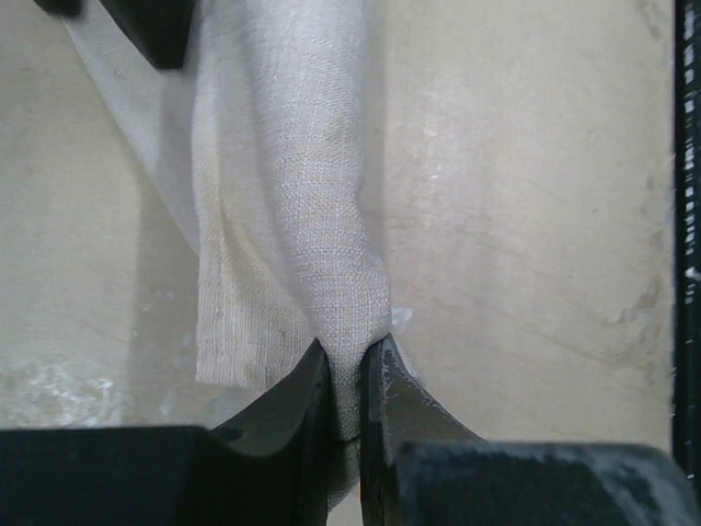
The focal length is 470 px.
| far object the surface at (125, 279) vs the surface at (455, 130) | the surface at (455, 130) |
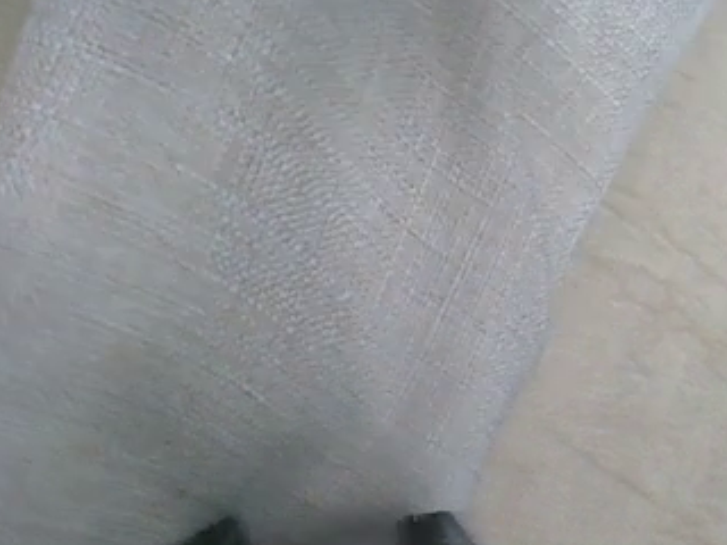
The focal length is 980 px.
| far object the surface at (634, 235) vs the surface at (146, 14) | the surface at (634, 235) |
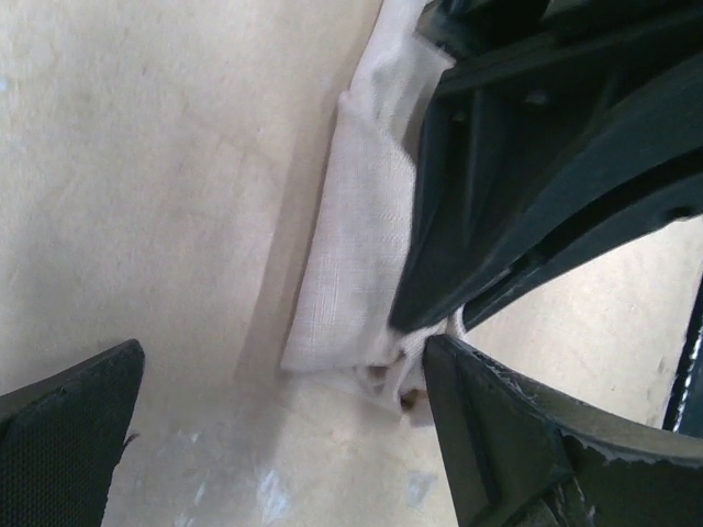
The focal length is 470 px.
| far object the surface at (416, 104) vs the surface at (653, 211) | the surface at (416, 104) |
